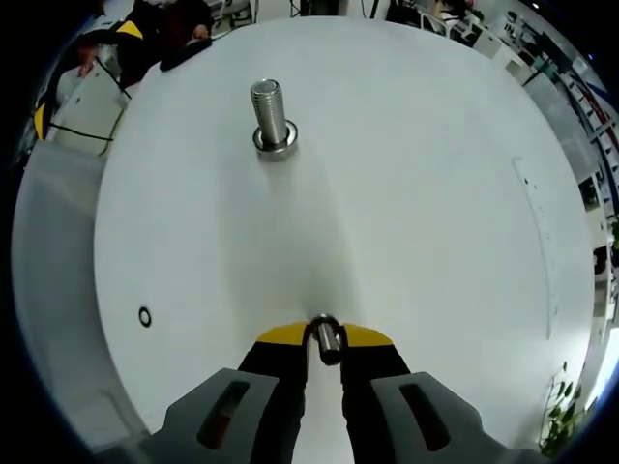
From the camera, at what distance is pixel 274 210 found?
147 mm

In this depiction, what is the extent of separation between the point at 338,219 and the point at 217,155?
0.120 meters

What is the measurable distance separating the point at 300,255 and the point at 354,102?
160mm

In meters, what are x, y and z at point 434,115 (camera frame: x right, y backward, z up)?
(0.136, -0.177, 0.140)

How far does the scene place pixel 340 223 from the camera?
146 millimetres

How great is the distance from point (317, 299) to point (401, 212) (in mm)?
91

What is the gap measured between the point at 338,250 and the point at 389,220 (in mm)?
45

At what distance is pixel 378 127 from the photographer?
0.548 feet

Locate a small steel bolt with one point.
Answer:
[329,342]

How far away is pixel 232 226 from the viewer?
0.144m

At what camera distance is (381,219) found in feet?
0.485

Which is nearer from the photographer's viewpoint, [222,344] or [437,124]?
[222,344]

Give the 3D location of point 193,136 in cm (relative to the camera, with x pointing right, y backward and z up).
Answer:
(-12.3, -16.2, 10.1)

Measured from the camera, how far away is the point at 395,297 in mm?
136

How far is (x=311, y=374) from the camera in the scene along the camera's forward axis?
0.123m

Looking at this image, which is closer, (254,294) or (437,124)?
(254,294)

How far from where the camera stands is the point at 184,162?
0.155m

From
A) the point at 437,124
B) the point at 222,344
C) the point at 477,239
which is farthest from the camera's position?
the point at 437,124
